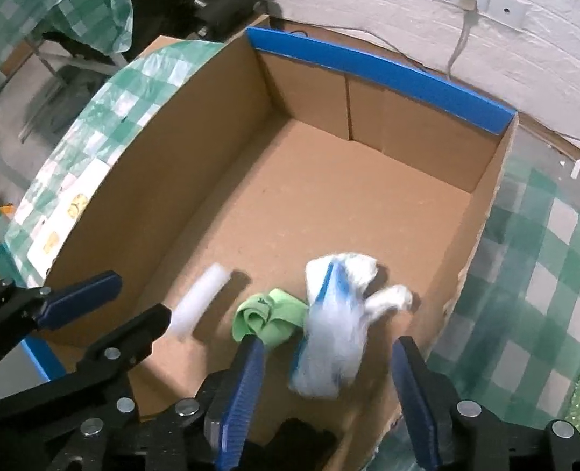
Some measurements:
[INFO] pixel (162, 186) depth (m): 0.258
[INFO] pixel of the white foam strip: (198, 307)
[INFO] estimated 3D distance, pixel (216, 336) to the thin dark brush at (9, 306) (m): thin dark brush not visible
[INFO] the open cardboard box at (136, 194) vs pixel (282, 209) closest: open cardboard box at (136, 194)
